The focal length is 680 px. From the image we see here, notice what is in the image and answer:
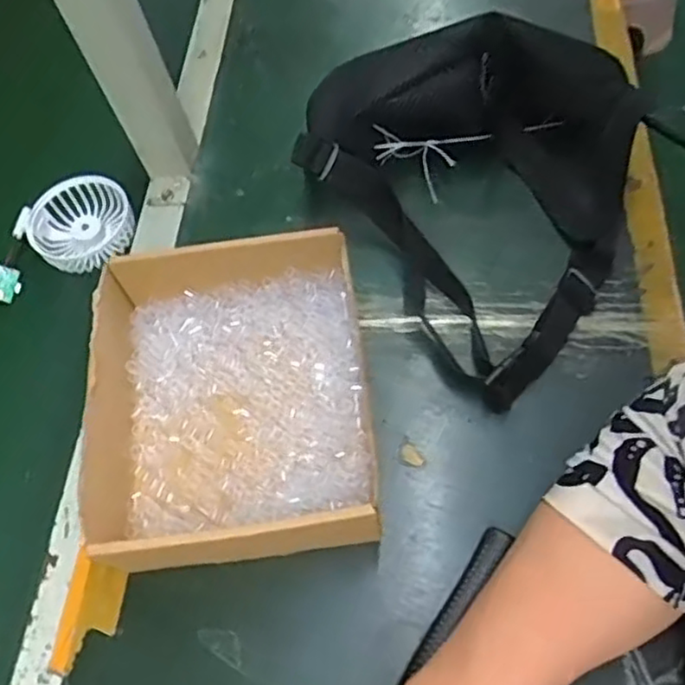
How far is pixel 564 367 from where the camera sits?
1.593ft

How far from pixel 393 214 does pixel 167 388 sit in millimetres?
218

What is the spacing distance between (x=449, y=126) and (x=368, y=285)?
5.92 inches

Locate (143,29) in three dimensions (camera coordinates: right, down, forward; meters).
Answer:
(-0.148, -0.232, 0.505)

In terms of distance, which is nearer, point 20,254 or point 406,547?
point 406,547

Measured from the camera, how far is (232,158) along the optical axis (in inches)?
24.12

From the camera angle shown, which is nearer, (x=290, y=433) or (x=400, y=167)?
(x=290, y=433)

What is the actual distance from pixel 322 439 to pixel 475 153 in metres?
0.274

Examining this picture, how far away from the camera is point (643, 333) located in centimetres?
48.7

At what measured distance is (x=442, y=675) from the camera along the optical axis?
34.3 centimetres

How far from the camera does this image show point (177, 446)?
1.545 ft

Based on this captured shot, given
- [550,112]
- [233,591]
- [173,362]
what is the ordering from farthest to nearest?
1. [550,112]
2. [173,362]
3. [233,591]

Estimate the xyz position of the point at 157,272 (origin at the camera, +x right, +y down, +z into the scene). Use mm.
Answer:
(-134, -51, 493)

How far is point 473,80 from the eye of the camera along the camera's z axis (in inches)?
21.38

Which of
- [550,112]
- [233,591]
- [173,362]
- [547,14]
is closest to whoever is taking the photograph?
[233,591]

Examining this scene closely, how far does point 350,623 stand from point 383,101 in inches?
15.14

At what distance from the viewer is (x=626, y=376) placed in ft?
1.559

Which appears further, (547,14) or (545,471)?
(547,14)

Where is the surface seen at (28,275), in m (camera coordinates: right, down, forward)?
(-0.276, -0.059, 0.595)

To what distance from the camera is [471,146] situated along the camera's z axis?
0.558 metres

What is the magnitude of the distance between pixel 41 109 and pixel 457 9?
42.1 cm

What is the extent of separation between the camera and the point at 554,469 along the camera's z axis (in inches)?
17.45

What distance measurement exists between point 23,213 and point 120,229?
0.087 metres
